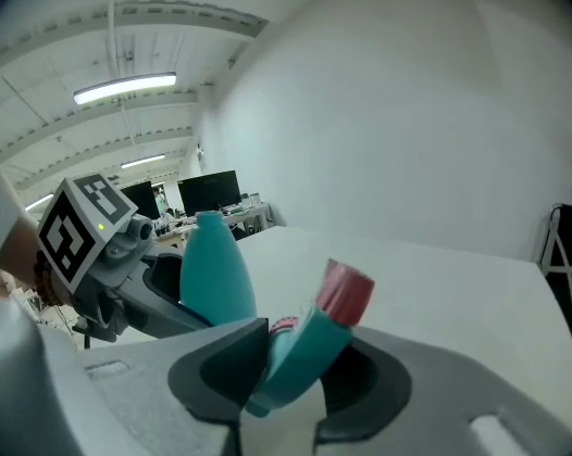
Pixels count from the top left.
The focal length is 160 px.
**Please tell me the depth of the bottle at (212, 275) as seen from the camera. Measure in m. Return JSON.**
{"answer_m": 0.118}

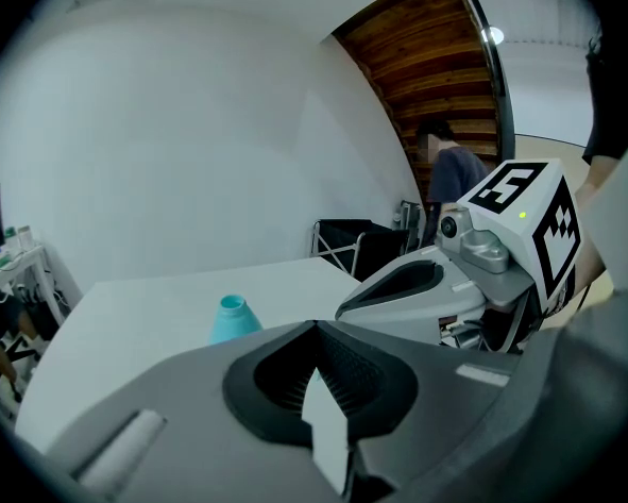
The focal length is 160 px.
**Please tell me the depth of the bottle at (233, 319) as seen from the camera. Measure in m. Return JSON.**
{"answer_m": 0.138}

